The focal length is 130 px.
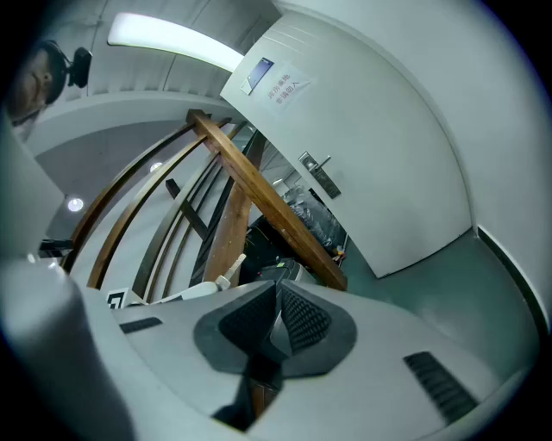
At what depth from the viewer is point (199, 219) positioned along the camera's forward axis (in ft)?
6.671

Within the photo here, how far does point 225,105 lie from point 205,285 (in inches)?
76.98

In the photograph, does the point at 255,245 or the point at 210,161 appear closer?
the point at 210,161

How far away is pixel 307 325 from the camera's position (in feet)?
0.229

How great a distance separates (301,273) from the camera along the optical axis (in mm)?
788

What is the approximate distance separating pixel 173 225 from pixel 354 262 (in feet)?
8.496

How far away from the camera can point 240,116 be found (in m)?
1.593

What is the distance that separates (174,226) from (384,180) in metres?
2.549

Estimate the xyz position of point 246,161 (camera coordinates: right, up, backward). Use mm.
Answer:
(-273, 506, -1078)

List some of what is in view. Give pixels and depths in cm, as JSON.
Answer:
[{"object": "handle", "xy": [321, 176], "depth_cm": 78.9}]

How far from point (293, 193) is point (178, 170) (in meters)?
2.257

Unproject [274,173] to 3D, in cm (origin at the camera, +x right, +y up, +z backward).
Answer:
(-9.2, 166.9, -464.3)

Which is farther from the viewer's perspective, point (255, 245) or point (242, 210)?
point (255, 245)

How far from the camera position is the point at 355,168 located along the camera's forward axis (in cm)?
67.9

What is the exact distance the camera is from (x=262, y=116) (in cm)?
76.4

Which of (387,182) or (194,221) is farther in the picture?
(194,221)

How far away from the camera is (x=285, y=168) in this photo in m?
4.622

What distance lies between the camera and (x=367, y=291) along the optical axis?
2.966ft
